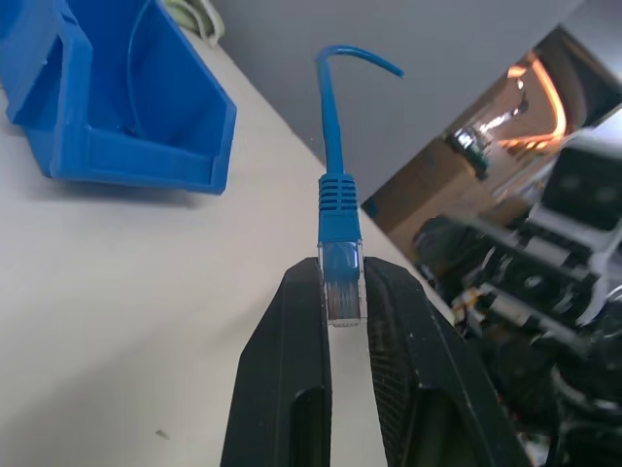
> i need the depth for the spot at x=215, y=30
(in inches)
About 26.1 in from the camera.
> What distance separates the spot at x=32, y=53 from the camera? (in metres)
Roughly 0.200 m.
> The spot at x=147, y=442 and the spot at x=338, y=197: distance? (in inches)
It's about 5.5 in.
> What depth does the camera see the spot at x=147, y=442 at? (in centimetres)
About 16.2 cm from the camera.
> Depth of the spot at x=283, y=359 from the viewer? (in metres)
That's 0.062 m.
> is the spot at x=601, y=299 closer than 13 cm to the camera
no
